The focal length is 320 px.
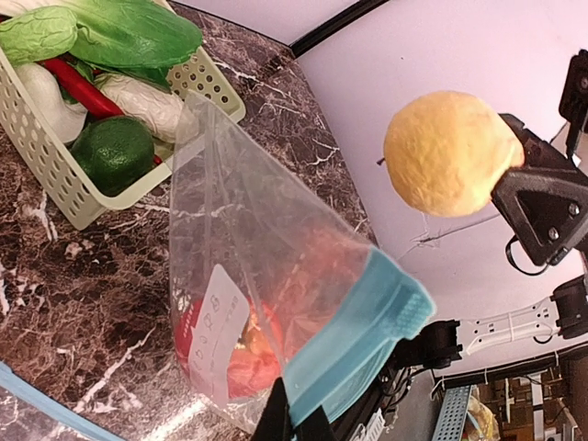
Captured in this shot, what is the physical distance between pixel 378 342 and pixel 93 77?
31.8 centimetres

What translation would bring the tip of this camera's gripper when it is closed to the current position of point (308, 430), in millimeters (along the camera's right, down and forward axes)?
(3, -5, -30)

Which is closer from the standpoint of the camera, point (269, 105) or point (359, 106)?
point (269, 105)

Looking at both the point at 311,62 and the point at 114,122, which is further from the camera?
the point at 311,62

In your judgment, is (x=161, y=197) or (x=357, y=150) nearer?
(x=161, y=197)

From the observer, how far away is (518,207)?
0.464 feet

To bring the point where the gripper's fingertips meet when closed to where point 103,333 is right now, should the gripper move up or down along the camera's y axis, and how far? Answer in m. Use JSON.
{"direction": "down", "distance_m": 0.037}

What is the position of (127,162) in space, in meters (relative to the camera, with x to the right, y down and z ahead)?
(-0.122, -0.046, 0.220)

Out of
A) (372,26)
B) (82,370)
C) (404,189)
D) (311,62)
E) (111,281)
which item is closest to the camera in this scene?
(404,189)

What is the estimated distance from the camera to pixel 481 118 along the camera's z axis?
13.4cm

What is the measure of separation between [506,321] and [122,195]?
590 millimetres

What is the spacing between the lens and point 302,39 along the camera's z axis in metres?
0.761

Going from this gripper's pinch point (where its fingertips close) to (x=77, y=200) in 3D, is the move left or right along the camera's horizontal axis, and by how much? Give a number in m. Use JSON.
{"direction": "left", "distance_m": 0.151}

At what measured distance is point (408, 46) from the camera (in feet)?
2.122

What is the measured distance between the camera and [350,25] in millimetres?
709

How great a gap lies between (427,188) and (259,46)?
0.576 meters

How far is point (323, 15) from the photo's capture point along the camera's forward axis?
0.682 meters

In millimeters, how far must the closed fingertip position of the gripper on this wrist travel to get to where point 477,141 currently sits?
137

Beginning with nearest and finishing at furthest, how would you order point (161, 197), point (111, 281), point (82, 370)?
1. point (82, 370)
2. point (111, 281)
3. point (161, 197)

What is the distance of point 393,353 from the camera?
0.567 metres

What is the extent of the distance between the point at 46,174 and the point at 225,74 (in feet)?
1.147

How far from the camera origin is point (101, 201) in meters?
0.173

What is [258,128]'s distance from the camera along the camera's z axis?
0.487 meters

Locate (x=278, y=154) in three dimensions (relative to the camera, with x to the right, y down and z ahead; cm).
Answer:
(-1.2, -10.9, 50.5)

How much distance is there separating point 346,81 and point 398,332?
2.634 feet

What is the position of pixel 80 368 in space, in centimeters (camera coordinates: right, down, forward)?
(-15.9, 11.4, 19.0)

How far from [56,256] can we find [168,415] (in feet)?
0.543
